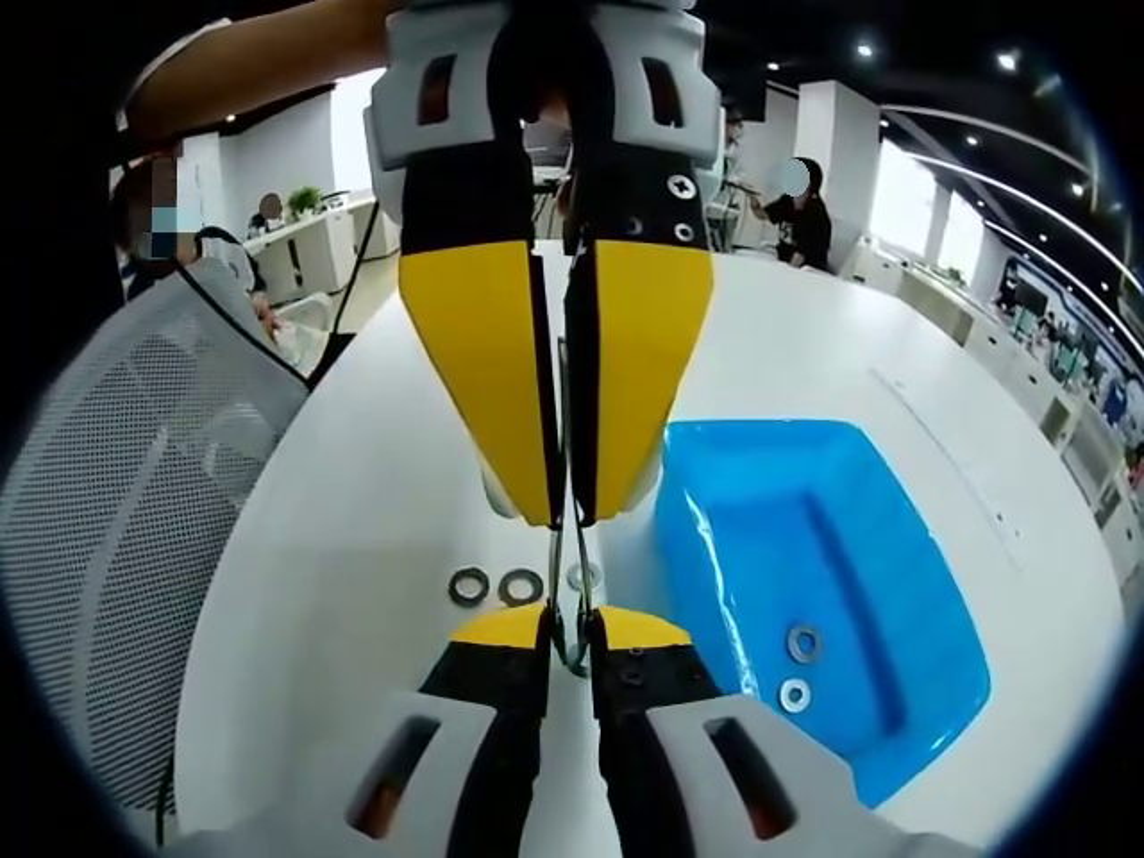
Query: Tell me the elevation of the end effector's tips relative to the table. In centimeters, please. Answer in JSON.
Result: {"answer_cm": 2.3}
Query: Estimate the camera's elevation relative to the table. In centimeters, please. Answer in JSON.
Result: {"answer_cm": 15.2}
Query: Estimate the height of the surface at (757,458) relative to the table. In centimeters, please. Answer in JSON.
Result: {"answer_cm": 3.4}
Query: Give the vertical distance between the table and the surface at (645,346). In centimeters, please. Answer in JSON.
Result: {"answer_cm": 12.4}
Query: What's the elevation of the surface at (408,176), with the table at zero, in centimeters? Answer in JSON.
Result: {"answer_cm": 15.2}
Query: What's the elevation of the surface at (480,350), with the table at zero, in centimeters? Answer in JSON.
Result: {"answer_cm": 12.5}
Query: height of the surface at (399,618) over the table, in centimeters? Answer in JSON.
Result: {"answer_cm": 0.0}
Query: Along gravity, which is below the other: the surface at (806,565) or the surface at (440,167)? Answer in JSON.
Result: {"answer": "surface at (806,565)"}
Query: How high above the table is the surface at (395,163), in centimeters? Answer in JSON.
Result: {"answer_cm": 15.5}
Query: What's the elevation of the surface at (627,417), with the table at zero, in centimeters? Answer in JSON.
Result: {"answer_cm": 11.4}
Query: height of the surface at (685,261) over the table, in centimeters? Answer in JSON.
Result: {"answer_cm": 13.7}
